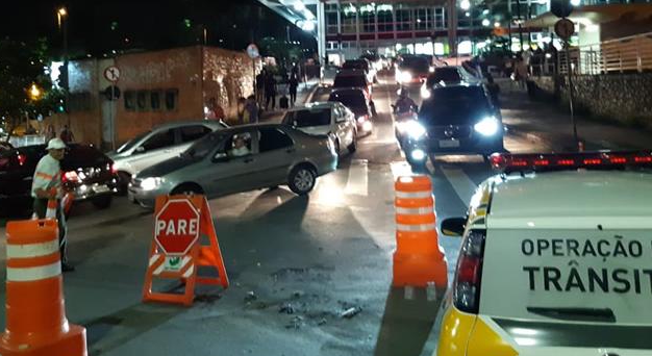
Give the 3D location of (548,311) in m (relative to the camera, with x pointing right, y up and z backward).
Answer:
(1.01, -0.61, -3.33)

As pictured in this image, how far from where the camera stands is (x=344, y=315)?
705 centimetres

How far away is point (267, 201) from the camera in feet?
48.7

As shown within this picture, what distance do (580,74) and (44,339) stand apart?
26690mm

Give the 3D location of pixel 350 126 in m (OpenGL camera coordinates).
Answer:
(0.71, 1.48, -21.36)

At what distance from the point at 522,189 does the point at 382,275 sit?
15.2 feet

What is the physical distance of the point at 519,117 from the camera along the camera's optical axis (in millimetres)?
27371

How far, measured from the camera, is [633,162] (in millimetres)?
4590

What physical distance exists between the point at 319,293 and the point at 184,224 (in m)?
1.59

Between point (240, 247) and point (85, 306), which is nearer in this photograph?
point (85, 306)

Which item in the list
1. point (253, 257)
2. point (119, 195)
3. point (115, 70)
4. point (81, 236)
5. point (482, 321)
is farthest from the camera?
point (115, 70)

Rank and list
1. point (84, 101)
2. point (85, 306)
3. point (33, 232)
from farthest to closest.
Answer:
point (84, 101)
point (85, 306)
point (33, 232)

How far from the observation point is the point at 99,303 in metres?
7.95

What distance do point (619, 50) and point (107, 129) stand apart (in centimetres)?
2021

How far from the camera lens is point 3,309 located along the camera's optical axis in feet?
26.0

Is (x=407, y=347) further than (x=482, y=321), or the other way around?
(x=407, y=347)

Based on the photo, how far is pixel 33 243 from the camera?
18.8 feet

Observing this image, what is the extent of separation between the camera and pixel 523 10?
7323cm

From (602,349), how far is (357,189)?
40.2ft

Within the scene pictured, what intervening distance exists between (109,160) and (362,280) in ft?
29.0

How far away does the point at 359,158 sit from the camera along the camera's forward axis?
20.4m

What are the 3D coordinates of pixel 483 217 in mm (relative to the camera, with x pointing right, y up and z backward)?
(783, -194, -3666)

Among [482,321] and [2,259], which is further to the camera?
[2,259]
